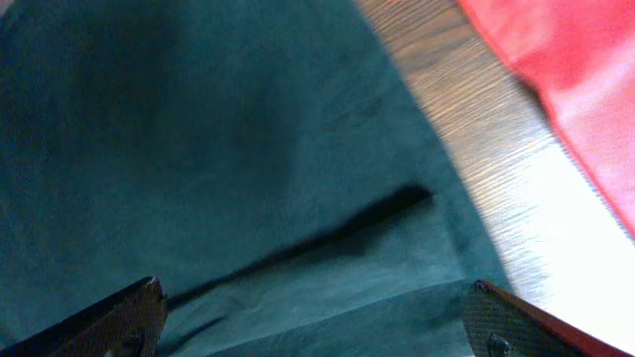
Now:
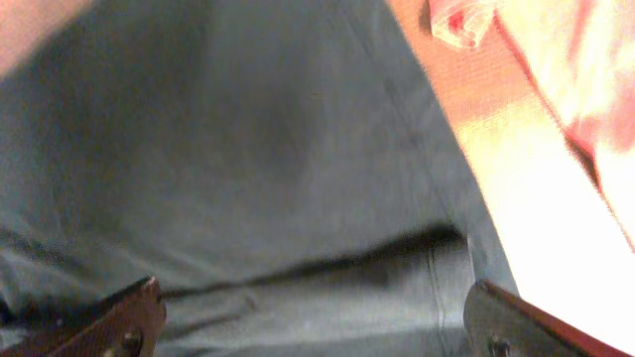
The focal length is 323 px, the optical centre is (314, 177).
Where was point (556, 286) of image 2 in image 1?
[528, 230]
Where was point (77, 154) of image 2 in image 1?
[34, 171]
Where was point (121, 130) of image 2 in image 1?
[76, 139]
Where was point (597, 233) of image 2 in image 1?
[560, 172]
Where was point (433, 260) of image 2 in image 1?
[408, 223]
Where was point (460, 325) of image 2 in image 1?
[444, 287]
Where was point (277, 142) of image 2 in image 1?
[237, 128]
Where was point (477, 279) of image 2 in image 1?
[453, 235]
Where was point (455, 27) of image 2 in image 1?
out of view
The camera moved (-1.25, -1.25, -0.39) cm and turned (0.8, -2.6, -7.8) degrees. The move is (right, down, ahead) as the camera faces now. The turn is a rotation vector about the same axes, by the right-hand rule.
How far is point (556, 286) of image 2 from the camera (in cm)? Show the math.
Match in image 1: (528, 230)
Lens distortion: small
Corrected for the turn = (528, 230) rotated by (-0.8, 2.6, 7.8) degrees = (540, 267)
Disparity in y = 267 − 286 = -19 px
Pixels from centre = 267 − 177 = 90 px
Depth = (focal length × move down − pixels from centre × move ahead) / disparity = (323 × (-1.25) − 90 × (-0.39)) / (-19) = (-403.75 − (-35.1)) / (-19) = -368.65 / (-19) = 19.4 cm
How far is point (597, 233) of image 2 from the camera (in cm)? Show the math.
Match in image 1: (560, 172)
Lens distortion: small
Corrected for the turn = (560, 172) rotated by (-0.8, 2.6, 7.8) degrees = (582, 212)
Disparity in y = 212 − 233 = -21 px
Pixels from centre = 212 − 177 = 35 px
Depth = (focal length × move down − pixels from centre × move ahead) / disparity = (323 × (-1.25) − 35 × (-0.39)) / (-21) = (-403.75 − (-13.65)) / (-21) = -390.1 / (-21) = 18.6 cm
